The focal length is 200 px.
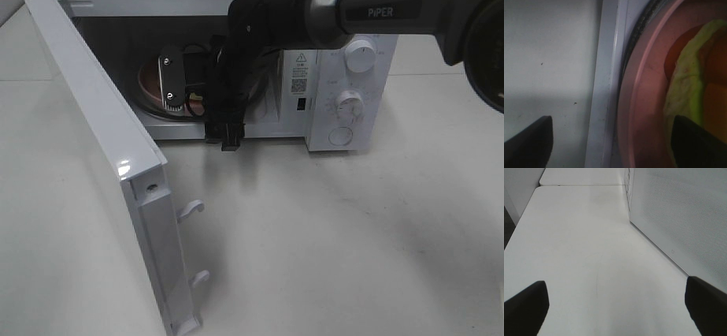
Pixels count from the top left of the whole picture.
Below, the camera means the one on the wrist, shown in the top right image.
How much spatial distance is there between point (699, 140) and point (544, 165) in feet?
0.262

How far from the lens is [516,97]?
159 millimetres

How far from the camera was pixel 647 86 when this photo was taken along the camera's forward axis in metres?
0.154

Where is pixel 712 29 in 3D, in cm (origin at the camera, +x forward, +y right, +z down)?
(15.6, 7.7, -4.3)

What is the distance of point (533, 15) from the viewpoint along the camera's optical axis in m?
0.159

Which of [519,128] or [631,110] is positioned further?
[519,128]

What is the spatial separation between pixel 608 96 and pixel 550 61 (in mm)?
64

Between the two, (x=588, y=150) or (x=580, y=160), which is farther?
(x=580, y=160)

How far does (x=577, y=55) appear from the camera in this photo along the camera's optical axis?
18.1 centimetres

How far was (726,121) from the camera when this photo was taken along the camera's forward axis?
0.138 m

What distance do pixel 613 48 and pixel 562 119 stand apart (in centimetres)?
8.3

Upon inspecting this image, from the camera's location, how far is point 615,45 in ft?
0.468

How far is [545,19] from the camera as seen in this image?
0.539 feet

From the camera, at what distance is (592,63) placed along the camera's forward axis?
18.9cm

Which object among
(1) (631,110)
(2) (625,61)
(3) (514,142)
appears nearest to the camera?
(3) (514,142)

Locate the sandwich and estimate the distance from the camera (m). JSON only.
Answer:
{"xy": [687, 82], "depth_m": 0.151}

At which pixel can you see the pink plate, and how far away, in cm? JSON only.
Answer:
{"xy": [644, 91], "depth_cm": 15.2}

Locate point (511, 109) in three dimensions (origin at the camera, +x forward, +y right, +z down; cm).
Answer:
(15.8, -8.3, 2.0)
